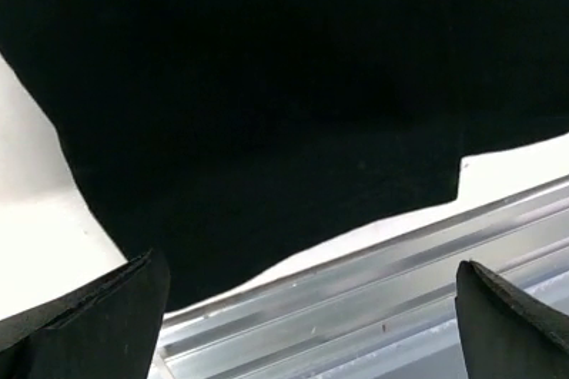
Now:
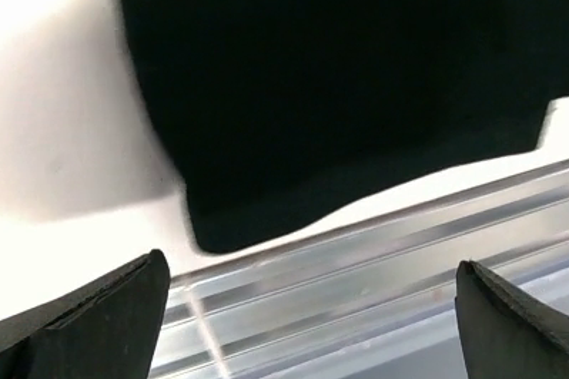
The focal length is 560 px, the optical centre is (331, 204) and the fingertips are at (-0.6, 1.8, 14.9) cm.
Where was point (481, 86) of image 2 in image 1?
[390, 153]
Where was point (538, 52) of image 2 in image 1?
[439, 121]
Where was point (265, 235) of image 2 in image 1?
[211, 292]
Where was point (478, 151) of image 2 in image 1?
[399, 206]
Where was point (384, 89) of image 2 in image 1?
[299, 163]
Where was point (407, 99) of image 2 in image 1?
[322, 169]
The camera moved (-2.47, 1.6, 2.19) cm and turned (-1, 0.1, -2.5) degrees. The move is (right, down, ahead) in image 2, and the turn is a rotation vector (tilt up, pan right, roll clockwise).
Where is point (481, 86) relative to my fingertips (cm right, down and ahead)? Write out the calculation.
In image 1: (390, 153)
Lens distortion: small
Without the rotation = (390, 153) rotated by (1, -0.1, 2.5) degrees = (391, 146)
Shift in x = 391 - 481 = -90 px
Pixels from centre = 391 - 331 = 60 px
Depth = (focal length · move right - pixels from centre · move ahead) / shift = (560 · (-2.47) - 60 · 2.19) / (-90) = (-1383.2 - 131.4) / (-90) = -1514.6 / (-90) = 16.8 cm
Right of the camera = (x - centre x) · depth / focal length = (481 - 331) · 16.8 / 560 = 4.5 cm
Down from the camera = (y - centre y) · depth / focal length = (86 - 204) · 16.8 / 560 = -3.5 cm
From the fingertips = (right, down, depth) - fingertips = (4.5, -3.5, 16.8) - (-0.6, 1.8, 14.9) = (5.1, -5.3, 1.9) cm
Between the fingers? no
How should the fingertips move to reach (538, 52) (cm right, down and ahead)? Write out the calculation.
In image 1: (439, 121)
Lens distortion: small
Without the rotation = (439, 121) rotated by (1, -0.1, 2.5) degrees = (442, 116)
Shift in x = 442 - 538 = -96 px
Pixels from centre = 442 - 331 = 111 px
Depth = (focal length · move right - pixels from centre · move ahead) / shift = (560 · (-2.47) - 111 · 2.19) / (-96) = (-1383.2 - 243.09) / (-96) = -1626.29 / (-96) = 16.9 cm
Right of the camera = (x - centre x) · depth / focal length = (538 - 331) · 16.9 / 560 = 6.2 cm
Down from the camera = (y - centre y) · depth / focal length = (52 - 204) · 16.9 / 560 = -4.6 cm
From the fingertips = (right, down, depth) - fingertips = (6.2, -4.6, 16.9) - (-0.6, 1.8, 14.9) = (6.8, -6.4, 2.0) cm
Between the fingers? no
